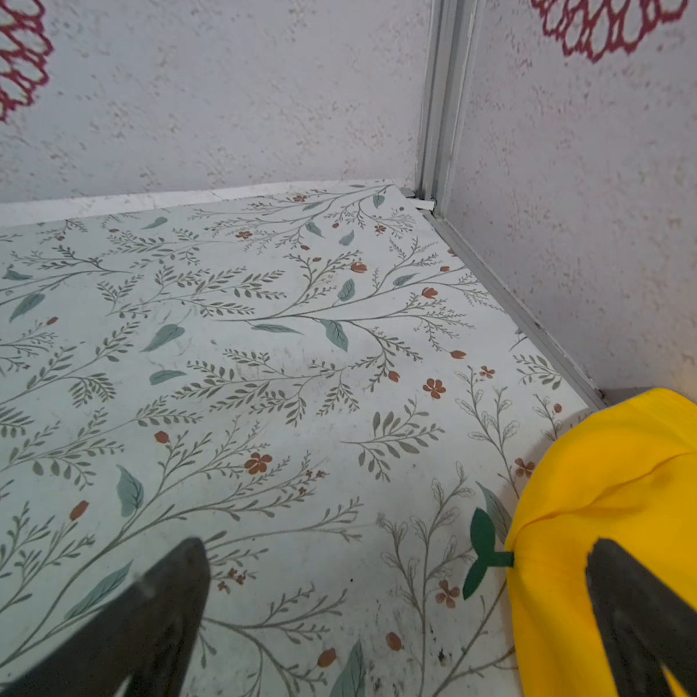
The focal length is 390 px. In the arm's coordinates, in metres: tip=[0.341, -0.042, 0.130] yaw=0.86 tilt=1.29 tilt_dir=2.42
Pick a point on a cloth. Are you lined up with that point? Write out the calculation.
Cloth: at (691, 484)
Going straight down, the gripper lands at: (387, 671)
Offset right in the picture ≈ 0.152 m
Offset up in the picture ≈ 0.067 m
Picture right, in the arm's axes = (cos(yaw), sin(yaw)) = (cos(0.86), sin(0.86)) = (0.652, 0.758)
Picture up, in the arm's axes = (-sin(yaw), cos(yaw)) = (-0.758, 0.652)
Move = offset right × picture right + offset up × picture up = 0.152 × (0.652, 0.758) + 0.067 × (-0.758, 0.652) = (0.048, 0.159) m
Goal = tip + move = (0.341, -0.042) + (0.048, 0.159) = (0.389, 0.117) m
Length of the move = √(0.048² + 0.159²) = 0.166 m
Lined up (within 0.02 m)? 0.166 ≥ 0.02, so no
